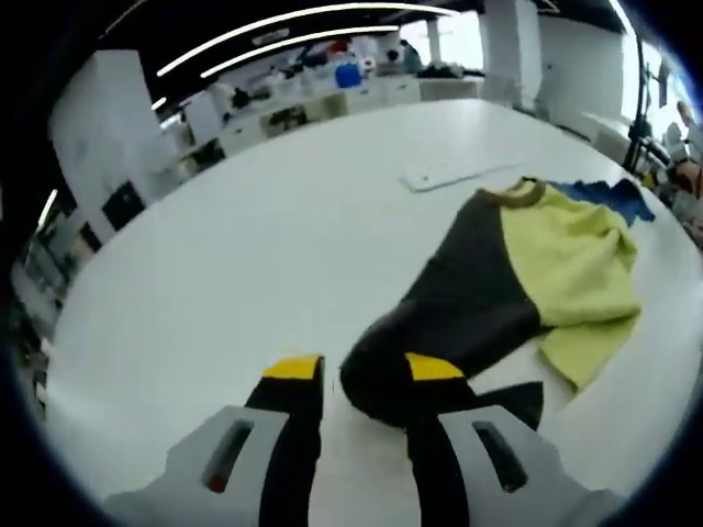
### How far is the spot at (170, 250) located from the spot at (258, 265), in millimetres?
262 mm

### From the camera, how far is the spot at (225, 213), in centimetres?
38.4 cm

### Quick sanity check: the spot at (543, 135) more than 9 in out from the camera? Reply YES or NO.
YES

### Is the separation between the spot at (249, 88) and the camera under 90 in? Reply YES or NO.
NO

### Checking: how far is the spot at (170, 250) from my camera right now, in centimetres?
34.7 cm

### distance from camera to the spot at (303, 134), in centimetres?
64.6 cm

